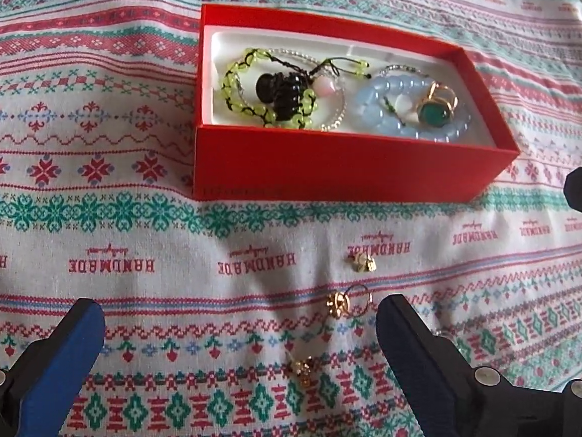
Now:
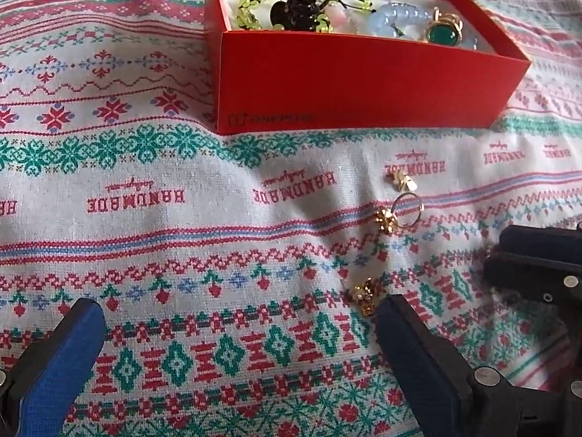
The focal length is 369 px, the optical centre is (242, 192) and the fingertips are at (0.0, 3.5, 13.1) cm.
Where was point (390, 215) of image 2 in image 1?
[342, 298]
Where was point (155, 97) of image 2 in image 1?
[137, 161]
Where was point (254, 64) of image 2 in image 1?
[226, 151]
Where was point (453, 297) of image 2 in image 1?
[383, 383]
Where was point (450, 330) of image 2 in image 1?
[372, 412]
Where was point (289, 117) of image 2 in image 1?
[263, 191]
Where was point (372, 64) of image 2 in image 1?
[346, 155]
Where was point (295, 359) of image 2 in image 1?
[231, 422]
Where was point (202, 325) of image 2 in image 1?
[159, 383]
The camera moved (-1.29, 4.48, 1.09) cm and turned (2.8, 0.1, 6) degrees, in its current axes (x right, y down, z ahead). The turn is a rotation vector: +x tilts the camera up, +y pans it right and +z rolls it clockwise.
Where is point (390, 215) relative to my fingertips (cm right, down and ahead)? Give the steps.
Same point in image 1: (342, 298)
Lens distortion: small
Without the rotation = (342, 298) rotated by (-2.8, -0.1, -6) degrees = (354, 306)
Shift in y = 306 - 215 = 91 px
Pixels from centre = 306 - 192 = 114 px
Depth = (focal length * move down - pixels from centre * move ahead) / shift = (369 * 4.48 - 114 * 1.09) / 91 = (1653.12 - 124.26) / 91 = 1528.86 / 91 = 16.8 cm
Right of the camera ≈ 7.2 cm
Down from the camera ≈ 1.1 cm
From the fingertips = (right, down, depth) - fingertips = (7.2, 1.1, 16.8) - (0.0, 3.5, 13.1) = (7.2, -2.4, 3.7) cm
Is that point where the fingertips would close? no
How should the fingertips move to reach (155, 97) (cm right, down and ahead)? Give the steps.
Same point in image 1: (137, 161)
Lens distortion: small
Without the rotation = (137, 161) rotated by (-2.8, -0.1, -6) degrees = (135, 190)
Shift in y = 190 - 97 = 93 px
Pixels from centre = 190 - 192 = -2 px
Depth = (focal length * move down - pixels from centre * move ahead) / shift = (369 * 4.48 - (-2) * 1.09) / 93 = (1653.12 - (-2.18)) / 93 = 1655.3 / 93 = 17.8 cm
Right of the camera ≈ -4.3 cm
Down from the camera ≈ -4.7 cm
From the fingertips = (right, down, depth) - fingertips = (-4.3, -4.7, 17.8) - (0.0, 3.5, 13.1) = (-4.3, -8.2, 4.7) cm
Is that point where the fingertips would close? no
